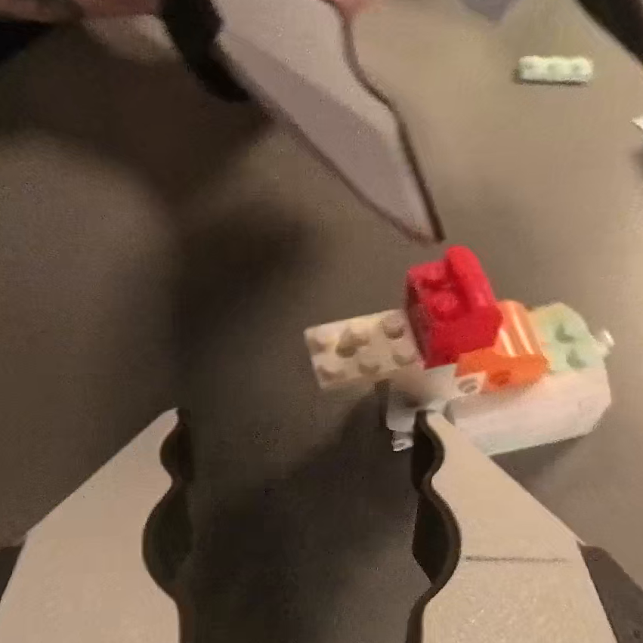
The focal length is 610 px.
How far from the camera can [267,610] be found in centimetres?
14.4

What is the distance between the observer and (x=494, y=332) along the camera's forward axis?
131mm

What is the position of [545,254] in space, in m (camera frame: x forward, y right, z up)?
(0.210, 0.073, 0.019)

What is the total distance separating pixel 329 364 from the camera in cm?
13.8

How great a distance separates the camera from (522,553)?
0.283 ft

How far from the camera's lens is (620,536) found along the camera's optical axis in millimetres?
151

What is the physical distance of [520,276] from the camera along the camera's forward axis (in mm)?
205

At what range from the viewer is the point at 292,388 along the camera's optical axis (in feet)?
0.609

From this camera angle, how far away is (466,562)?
3.29 inches

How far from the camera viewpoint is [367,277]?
8.25 inches
